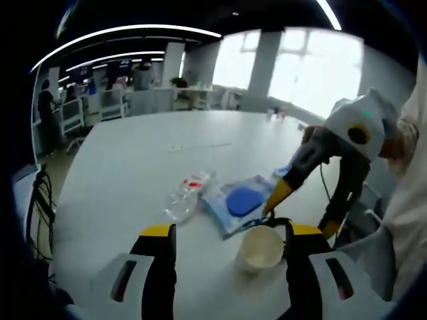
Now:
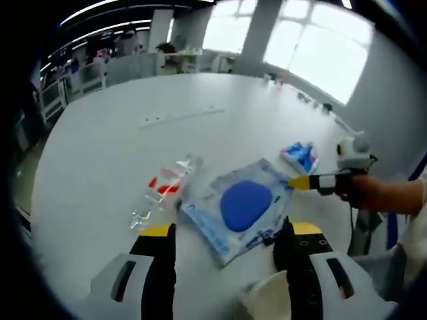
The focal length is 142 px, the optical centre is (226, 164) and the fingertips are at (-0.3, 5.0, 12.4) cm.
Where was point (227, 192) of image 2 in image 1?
[231, 193]
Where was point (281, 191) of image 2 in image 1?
[270, 195]
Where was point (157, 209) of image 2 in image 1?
[180, 202]
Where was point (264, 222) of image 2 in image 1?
[256, 212]
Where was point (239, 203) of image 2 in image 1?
[239, 200]
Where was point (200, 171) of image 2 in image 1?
[213, 181]
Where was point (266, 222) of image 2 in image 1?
[257, 213]
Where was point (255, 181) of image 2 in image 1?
[252, 188]
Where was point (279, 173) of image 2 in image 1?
[269, 183]
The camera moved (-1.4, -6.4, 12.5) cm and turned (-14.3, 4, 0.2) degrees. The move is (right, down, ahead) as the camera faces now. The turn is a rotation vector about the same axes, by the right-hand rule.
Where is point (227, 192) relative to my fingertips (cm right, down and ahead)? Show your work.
Same point in image 1: (231, 193)
Lens distortion: small
With the camera's turn undone = (231, 193) rotated by (14.3, -4, -0.2) degrees = (221, 157)
Shift in y = 157 - 192 = -35 px
Pixels from centre = 157 - 164 = -7 px
Depth = (focal length * move down - pixels from centre * move ahead) / shift = (142 * (-6.4) - (-7) * 12.5) / (-35) = (-908.8 - (-87.5)) / (-35) = -821.3 / (-35) = 23.5 cm
Right of the camera = (x - centre x) * depth / focal length = (227 - 226) * 23.5 / 142 = 0.2 cm
Down from the camera = (y - centre y) * depth / focal length = (192 - 164) * 23.5 / 142 = 4.6 cm
From the fingertips = (right, down, depth) - fingertips = (0.2, 4.6, 23.5) - (-0.3, 5.0, 12.4) = (0.5, -0.4, 11.1) cm
If I closed now, would that point be between the fingertips? no
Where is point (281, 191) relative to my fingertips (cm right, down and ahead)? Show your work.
Same point in image 1: (270, 195)
Lens distortion: small
With the camera's turn undone = (270, 195) rotated by (14.3, -4, -0.2) degrees = (259, 159)
Shift in y = 159 - 191 = -32 px
Pixels from centre = 159 - 164 = -5 px
Depth = (focal length * move down - pixels from centre * move ahead) / shift = (142 * (-6.4) - (-5) * 12.5) / (-32) = (-908.8 - (-62.5)) / (-32) = -846.3 / (-32) = 26.4 cm
Right of the camera: about 11.0 cm
Down from the camera: about 5.3 cm
From the fingertips = (right, down, depth) - fingertips = (11.0, 5.3, 26.4) - (-0.3, 5.0, 12.4) = (11.3, 0.3, 14.0) cm
If I closed now, would that point be between the fingertips? no
